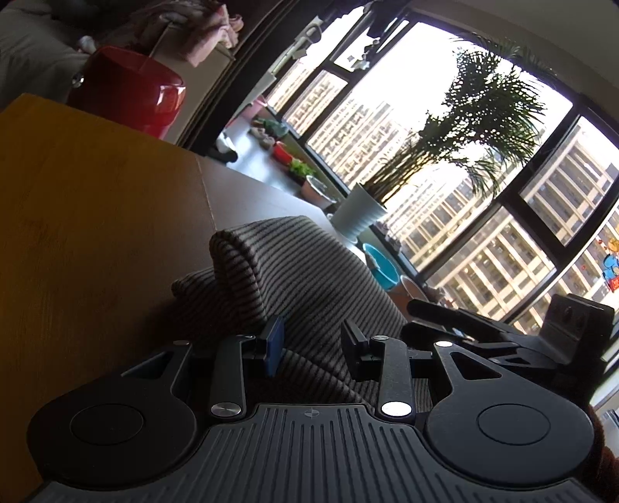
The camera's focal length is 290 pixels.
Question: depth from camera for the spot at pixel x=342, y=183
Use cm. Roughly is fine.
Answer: 265

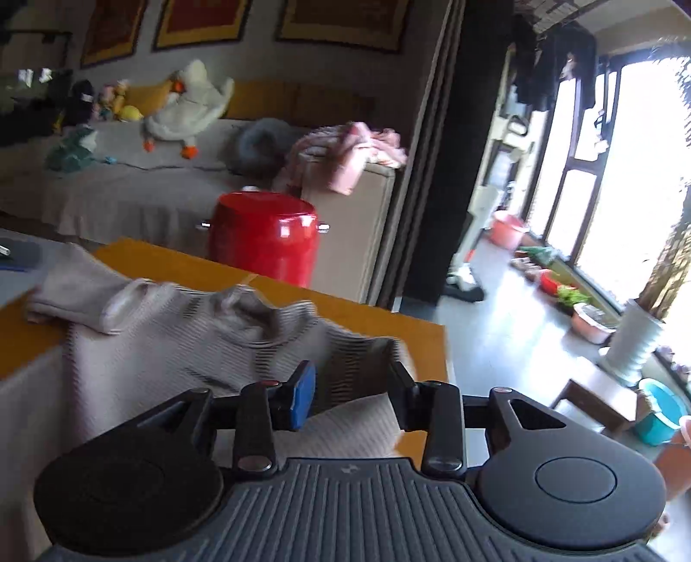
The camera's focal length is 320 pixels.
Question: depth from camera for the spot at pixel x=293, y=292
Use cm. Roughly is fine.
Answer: 41

